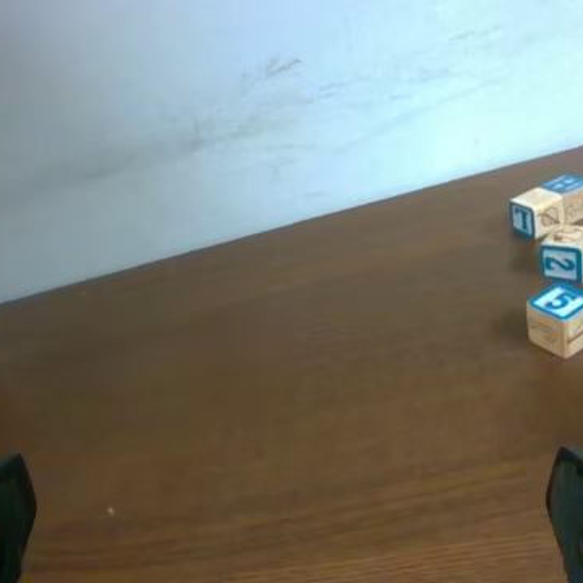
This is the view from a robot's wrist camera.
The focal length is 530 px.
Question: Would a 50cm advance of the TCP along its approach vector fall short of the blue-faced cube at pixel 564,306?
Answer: no

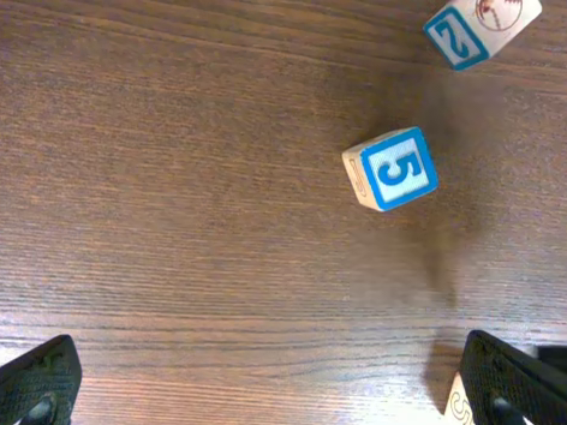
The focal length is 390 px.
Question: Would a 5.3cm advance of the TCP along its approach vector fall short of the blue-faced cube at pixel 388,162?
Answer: yes

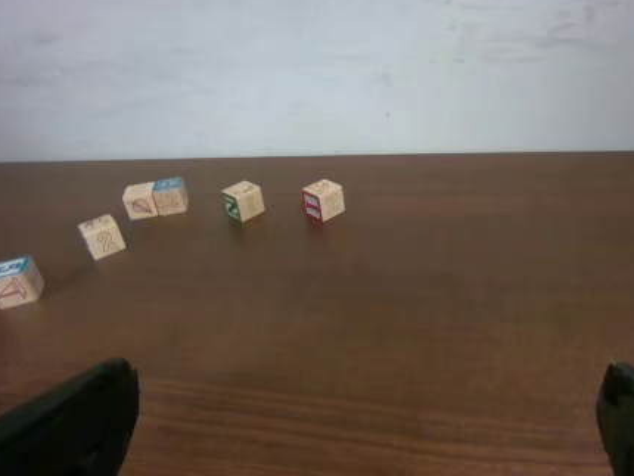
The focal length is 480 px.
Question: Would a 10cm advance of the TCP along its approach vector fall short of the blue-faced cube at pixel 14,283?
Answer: yes

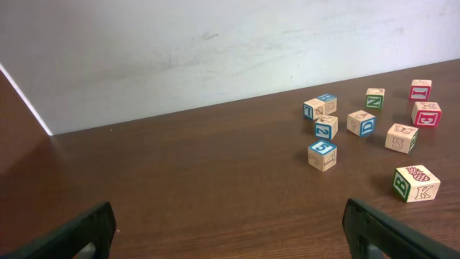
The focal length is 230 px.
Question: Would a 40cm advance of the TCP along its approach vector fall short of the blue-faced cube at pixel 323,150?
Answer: no

